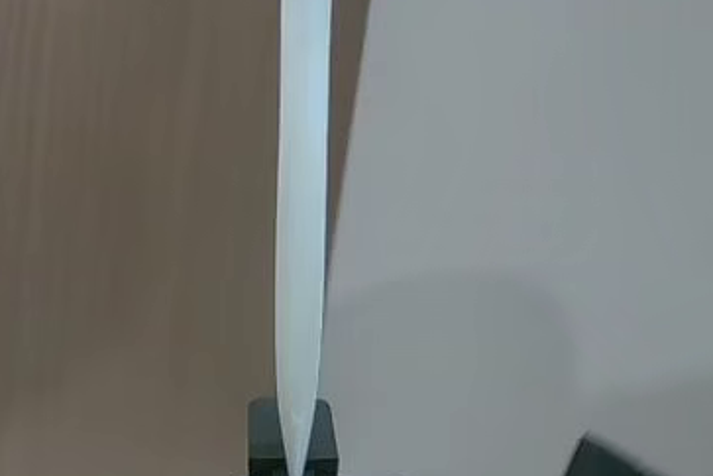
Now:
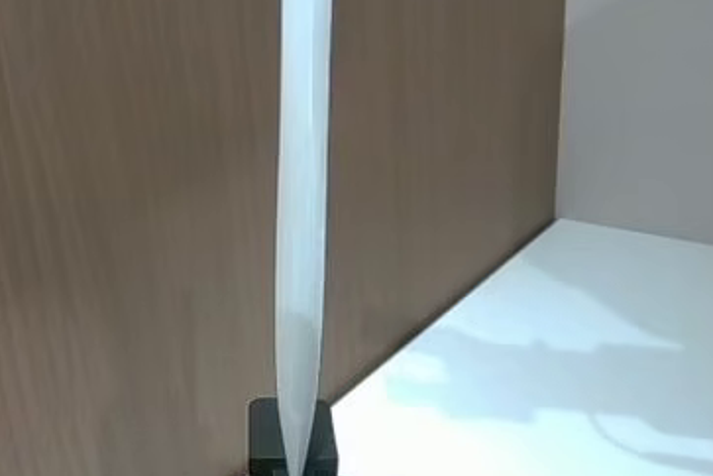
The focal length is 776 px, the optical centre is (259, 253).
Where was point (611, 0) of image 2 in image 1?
[362, 291]
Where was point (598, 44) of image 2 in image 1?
[348, 323]
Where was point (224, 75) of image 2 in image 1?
[26, 338]
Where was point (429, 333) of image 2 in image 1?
out of view
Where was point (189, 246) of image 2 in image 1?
out of view
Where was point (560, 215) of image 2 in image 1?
hidden
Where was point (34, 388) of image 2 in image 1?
out of view
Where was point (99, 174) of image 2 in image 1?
out of view
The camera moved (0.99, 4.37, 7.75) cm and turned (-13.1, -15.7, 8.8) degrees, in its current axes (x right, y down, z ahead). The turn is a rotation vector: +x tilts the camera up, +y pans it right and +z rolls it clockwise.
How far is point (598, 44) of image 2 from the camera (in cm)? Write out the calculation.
Match in image 1: (348, 323)
Lens distortion: small
Without the rotation = (348, 323) rotated by (13.1, 15.7, -8.8) degrees = (575, 110)
Disparity in y = 110 - 44 = 66 px
Pixels from centre = 110 - 253 = -143 px
Depth = (focal length * move down - pixels from centre * move ahead) / disparity = (776 * 4.37 - (-143) * 7.75) / 66 = (3391.12 - (-1108.25)) / 66 = 4499.37 / 66 = 68.2 cm
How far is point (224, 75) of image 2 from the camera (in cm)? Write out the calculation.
Match in image 1: (26, 338)
Lens distortion: small
Without the rotation = (26, 338) rotated by (13.1, 15.7, -8.8) degrees = (247, 177)
Disparity in y = 177 - 75 = 102 px
Pixels from centre = 177 - 253 = -76 px
Depth = (focal length * move down - pixels from centre * move ahead) / disparity = (776 * 4.37 - (-76) * 7.75) / 102 = (3391.12 - (-589)) / 102 = 3980.12 / 102 = 39.0 cm
